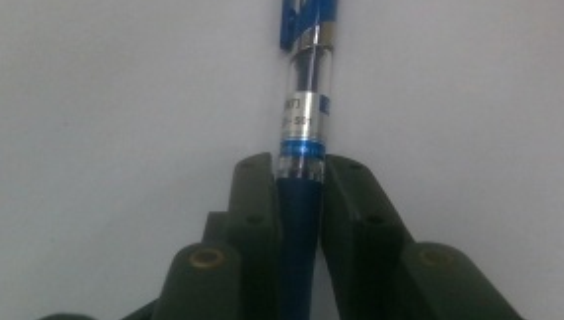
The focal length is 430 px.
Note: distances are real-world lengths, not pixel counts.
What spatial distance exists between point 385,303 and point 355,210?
0.68 inches

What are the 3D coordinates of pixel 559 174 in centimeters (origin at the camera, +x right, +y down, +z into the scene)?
(7.5, 0.4, 12.0)

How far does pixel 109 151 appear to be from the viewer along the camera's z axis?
0.365 ft

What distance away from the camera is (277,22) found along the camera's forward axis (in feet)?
0.40

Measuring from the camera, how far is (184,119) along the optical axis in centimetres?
11.5

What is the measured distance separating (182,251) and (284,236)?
0.088 ft

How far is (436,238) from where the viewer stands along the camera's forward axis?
4.47 inches

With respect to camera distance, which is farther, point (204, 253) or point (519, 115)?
point (519, 115)

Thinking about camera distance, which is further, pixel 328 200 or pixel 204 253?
pixel 328 200

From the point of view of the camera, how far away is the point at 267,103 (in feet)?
0.39

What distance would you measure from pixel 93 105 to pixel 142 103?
13 mm

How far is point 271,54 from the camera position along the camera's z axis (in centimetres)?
12.0

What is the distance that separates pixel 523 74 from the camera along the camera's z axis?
0.12 m

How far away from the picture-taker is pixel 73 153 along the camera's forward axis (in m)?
0.11

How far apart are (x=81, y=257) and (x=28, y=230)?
0.62 inches

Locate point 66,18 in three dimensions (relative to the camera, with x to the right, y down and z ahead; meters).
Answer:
(-0.061, -0.040, 0.118)

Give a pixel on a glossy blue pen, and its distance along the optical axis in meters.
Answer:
(304,125), 0.094 meters

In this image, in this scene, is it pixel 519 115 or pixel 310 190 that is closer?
pixel 310 190
